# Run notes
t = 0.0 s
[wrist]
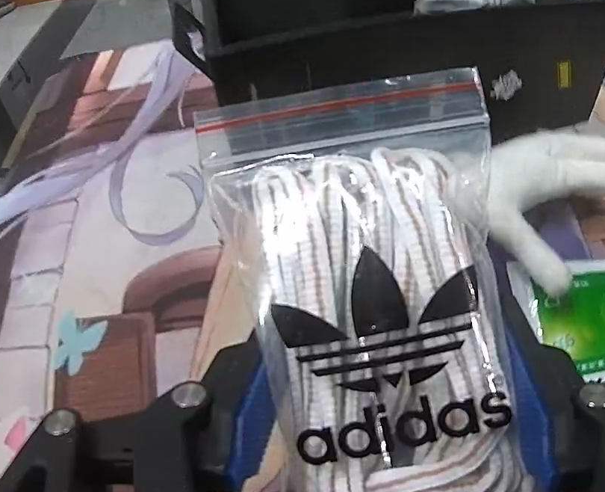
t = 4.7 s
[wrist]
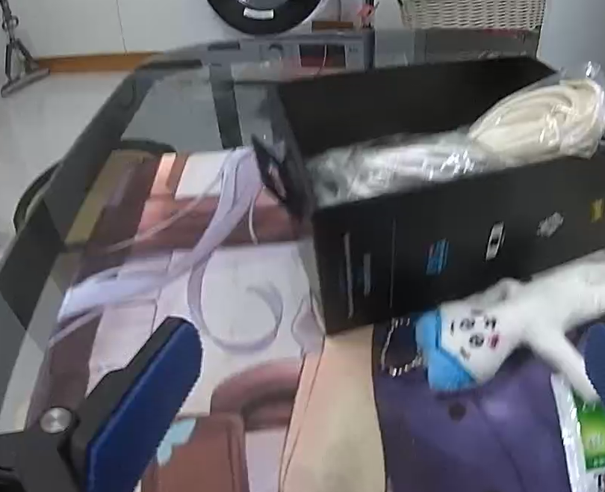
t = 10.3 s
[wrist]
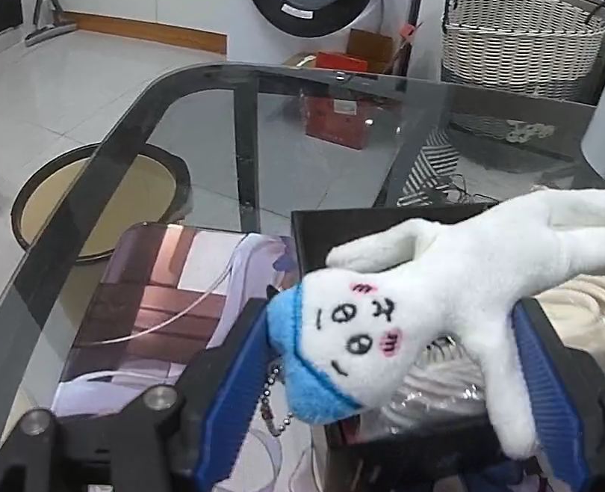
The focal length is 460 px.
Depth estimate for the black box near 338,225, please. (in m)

0.225

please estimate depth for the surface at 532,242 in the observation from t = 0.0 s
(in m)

0.136

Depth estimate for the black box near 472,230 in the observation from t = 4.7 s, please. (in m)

0.182

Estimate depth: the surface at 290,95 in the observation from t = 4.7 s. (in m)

0.247

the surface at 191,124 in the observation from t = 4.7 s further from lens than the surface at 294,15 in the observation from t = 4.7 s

No.

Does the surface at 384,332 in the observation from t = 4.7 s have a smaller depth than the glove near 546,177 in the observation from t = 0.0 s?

No.

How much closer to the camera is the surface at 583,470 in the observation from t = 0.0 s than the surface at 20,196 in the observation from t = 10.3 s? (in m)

0.511

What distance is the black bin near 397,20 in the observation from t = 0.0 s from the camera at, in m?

0.131

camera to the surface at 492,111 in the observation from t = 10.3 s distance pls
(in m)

0.493

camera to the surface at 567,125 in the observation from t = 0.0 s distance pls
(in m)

0.196

